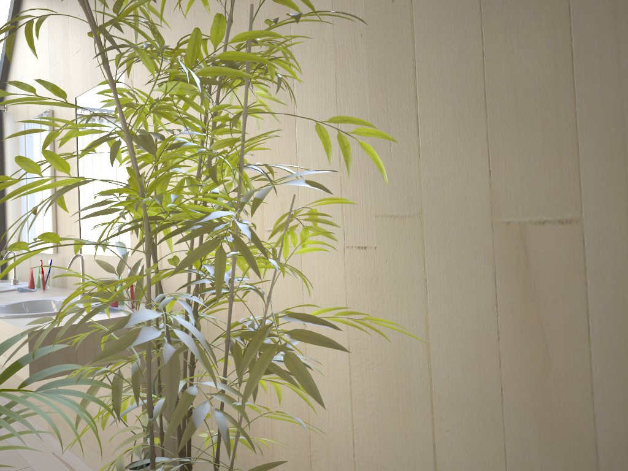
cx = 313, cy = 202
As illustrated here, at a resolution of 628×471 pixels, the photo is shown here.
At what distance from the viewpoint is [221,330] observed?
1941 mm

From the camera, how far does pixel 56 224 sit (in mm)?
3263

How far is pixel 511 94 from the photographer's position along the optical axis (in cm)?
112

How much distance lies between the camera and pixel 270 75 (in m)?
1.05

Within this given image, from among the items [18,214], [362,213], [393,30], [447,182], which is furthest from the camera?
[18,214]

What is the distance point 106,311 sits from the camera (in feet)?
4.10

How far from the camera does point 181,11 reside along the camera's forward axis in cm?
212

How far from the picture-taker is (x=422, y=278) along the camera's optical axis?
129 centimetres

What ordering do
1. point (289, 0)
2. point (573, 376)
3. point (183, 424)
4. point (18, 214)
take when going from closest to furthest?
point (289, 0) → point (573, 376) → point (183, 424) → point (18, 214)

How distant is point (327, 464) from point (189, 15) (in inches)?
64.4

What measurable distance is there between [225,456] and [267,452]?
0.88 ft

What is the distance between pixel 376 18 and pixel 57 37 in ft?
8.25

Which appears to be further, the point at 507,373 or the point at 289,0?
the point at 507,373

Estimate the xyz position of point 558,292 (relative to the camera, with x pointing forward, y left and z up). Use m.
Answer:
(1.05, -0.47, -0.17)

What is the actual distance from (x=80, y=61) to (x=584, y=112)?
8.77ft

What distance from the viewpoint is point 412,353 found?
1.31 m

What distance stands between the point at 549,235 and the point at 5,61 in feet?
13.5

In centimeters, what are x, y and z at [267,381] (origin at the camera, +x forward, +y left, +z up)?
(175, 15, -58)

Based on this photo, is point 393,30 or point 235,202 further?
point 393,30

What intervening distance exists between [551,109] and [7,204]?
4142 mm

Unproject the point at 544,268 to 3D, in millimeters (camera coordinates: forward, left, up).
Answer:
(1072, -455, -130)

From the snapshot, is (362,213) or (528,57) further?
(362,213)

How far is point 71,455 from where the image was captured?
269cm
